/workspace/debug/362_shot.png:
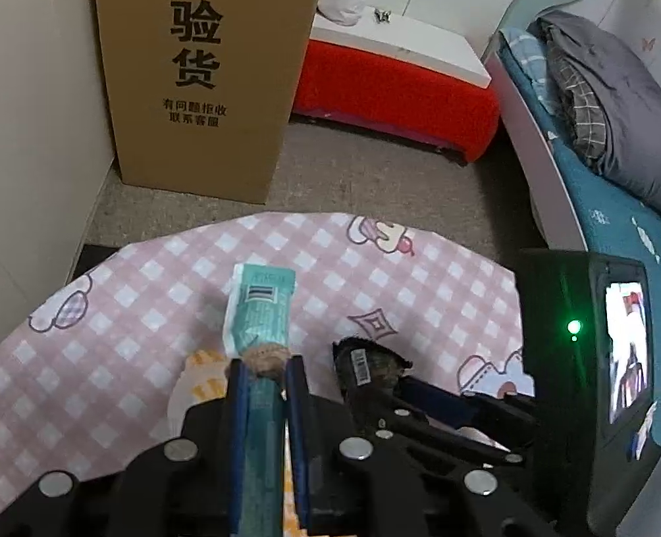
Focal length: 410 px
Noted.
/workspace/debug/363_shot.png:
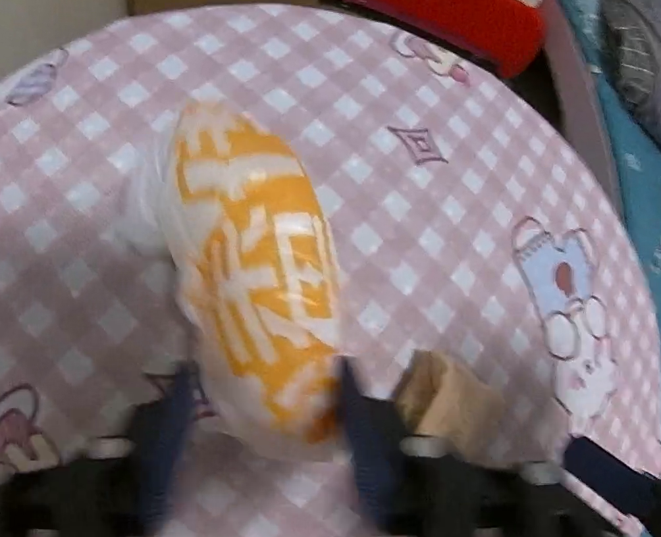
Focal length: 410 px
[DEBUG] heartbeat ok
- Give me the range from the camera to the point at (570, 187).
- 23.2 centimetres
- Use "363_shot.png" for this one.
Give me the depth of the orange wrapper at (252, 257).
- 10.8 centimetres
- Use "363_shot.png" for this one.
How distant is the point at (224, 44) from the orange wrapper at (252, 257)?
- 12.7 centimetres
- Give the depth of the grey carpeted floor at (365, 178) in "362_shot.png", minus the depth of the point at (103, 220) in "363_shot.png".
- 118.5 centimetres
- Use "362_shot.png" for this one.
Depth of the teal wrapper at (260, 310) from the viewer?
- 17.7 centimetres
